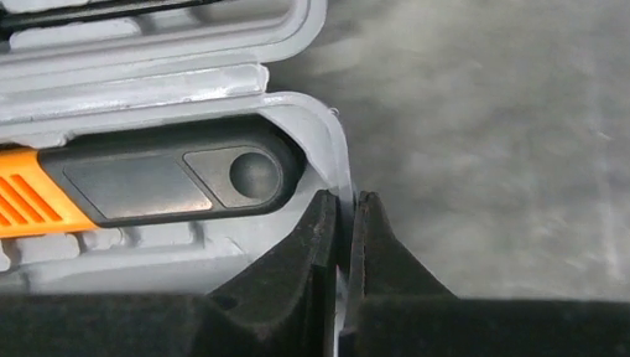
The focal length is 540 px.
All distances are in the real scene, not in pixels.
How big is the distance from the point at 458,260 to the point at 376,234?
0.265 feet

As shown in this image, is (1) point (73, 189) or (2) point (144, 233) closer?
(1) point (73, 189)

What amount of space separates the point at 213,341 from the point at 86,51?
0.122m

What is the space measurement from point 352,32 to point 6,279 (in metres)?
0.131

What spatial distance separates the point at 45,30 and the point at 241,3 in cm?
5.3

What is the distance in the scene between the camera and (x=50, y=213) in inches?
5.95

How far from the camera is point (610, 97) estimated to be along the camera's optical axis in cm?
15.1

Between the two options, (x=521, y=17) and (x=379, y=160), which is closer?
(x=521, y=17)

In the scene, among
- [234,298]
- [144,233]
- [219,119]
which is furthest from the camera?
[144,233]

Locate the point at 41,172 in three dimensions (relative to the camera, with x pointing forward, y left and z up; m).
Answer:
(0.145, 0.069, 0.002)

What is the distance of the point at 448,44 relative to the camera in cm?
15.2

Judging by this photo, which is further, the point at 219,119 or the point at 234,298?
the point at 219,119

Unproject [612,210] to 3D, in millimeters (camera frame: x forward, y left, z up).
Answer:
(164, -95, -10)

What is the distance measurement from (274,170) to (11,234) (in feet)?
0.249

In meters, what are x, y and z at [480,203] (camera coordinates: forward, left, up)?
(0.169, -0.053, -0.008)

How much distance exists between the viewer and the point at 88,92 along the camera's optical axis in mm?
141

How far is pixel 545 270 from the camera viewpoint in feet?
0.575

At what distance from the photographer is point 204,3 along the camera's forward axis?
0.143m

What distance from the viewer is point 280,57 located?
0.432 feet

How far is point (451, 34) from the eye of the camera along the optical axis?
0.151 metres

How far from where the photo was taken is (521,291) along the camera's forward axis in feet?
0.588

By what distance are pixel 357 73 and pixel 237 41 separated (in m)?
0.042

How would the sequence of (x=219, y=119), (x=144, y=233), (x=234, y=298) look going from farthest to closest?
(x=144, y=233), (x=219, y=119), (x=234, y=298)
